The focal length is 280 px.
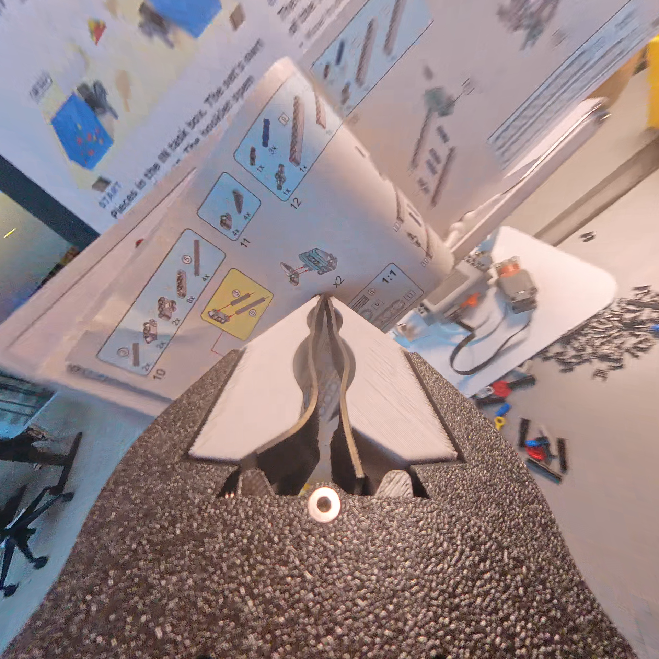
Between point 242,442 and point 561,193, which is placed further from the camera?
point 561,193

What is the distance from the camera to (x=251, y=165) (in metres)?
0.118

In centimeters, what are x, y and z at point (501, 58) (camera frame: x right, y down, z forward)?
(9.7, -15.3, 15.6)

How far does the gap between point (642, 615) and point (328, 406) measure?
0.758ft

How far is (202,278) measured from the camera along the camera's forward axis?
0.423ft

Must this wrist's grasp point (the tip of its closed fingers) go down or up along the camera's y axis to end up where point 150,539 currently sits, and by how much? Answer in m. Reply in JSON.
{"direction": "down", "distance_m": 0.051}

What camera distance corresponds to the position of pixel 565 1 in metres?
0.151

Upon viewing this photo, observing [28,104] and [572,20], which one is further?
[572,20]

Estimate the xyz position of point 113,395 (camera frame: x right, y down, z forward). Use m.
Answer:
(-0.098, 0.030, 0.125)

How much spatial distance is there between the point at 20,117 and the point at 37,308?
0.334ft

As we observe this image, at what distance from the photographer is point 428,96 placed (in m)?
0.156

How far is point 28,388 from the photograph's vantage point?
4.207 m

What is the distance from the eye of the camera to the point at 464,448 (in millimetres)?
67

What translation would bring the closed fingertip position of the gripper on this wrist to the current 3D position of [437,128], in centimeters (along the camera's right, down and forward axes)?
(6.3, -10.4, 0.9)

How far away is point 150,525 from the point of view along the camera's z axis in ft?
0.172

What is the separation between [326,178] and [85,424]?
394.3cm

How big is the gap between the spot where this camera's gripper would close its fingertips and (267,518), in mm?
114

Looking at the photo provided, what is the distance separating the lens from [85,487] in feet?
7.375

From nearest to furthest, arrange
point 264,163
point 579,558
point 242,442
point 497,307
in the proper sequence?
point 242,442
point 264,163
point 579,558
point 497,307

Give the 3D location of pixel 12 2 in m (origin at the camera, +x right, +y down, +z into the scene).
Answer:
(-0.142, -0.146, 0.124)

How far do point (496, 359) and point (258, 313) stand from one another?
0.252 m

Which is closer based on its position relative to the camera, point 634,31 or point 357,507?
point 357,507

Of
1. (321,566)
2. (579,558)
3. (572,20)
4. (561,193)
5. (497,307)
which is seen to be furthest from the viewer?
(561,193)

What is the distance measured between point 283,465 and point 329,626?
0.111ft

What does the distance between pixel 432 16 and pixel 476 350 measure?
10.31 inches

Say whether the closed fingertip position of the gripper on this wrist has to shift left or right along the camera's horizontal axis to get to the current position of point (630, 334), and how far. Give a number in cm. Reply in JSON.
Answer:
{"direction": "right", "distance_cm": 25.4}

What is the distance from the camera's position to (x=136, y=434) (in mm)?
2144
